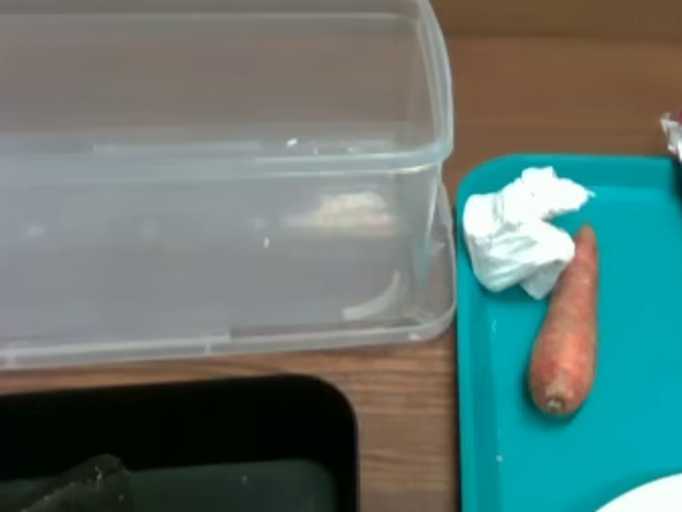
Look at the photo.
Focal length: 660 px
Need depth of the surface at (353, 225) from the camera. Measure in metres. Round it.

Around 0.27 m.

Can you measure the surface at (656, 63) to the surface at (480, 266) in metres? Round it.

The distance is about 0.33 m.

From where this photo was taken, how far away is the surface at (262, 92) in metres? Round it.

I'd say 0.42 m.

